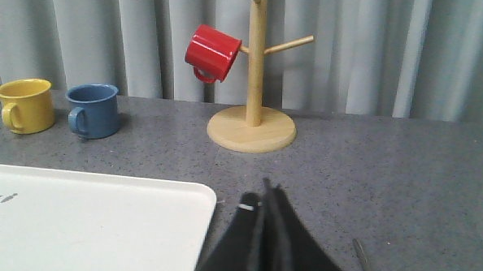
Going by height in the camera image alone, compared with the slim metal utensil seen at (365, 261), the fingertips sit higher.
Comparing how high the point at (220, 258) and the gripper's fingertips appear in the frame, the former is lower.
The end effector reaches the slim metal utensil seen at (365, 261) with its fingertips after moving 108mm to the right, 225mm down and 245mm forward.
